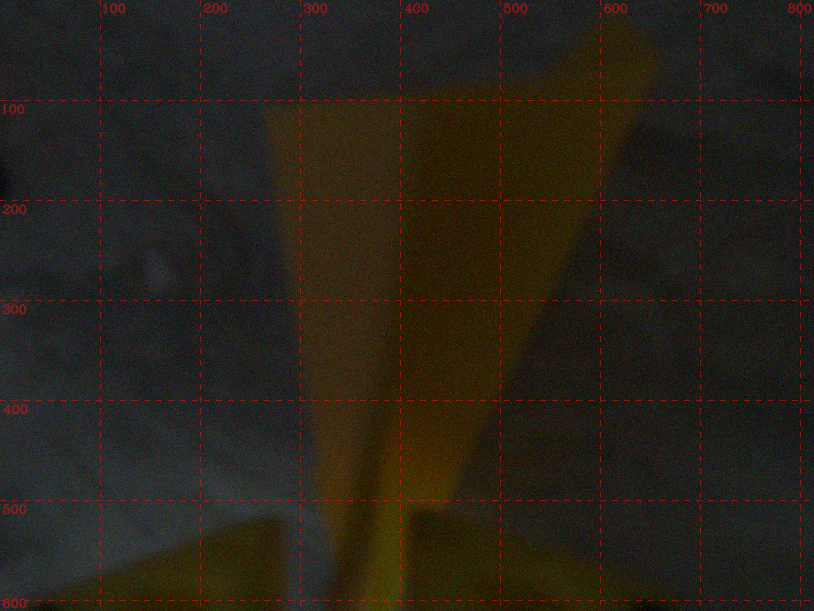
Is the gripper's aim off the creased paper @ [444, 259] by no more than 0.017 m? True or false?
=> false
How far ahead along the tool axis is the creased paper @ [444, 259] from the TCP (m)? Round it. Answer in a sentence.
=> The axial distance from the jaws to the creased paper @ [444, 259] is 0.04 m.
